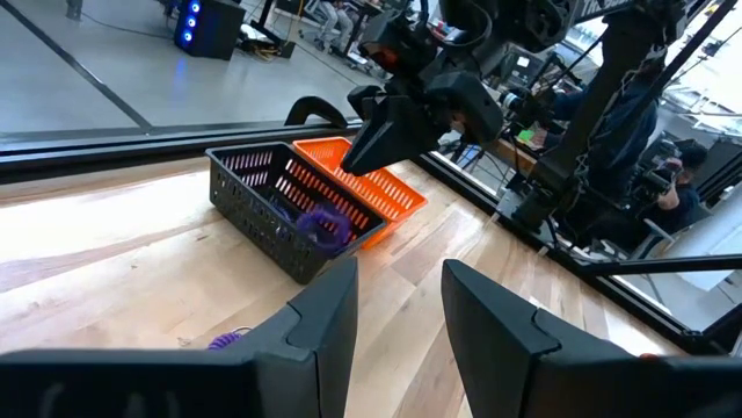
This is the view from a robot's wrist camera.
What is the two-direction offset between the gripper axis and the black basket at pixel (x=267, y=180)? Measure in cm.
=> left 13.3 cm and down 5.6 cm
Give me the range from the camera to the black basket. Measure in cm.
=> 42.6 cm
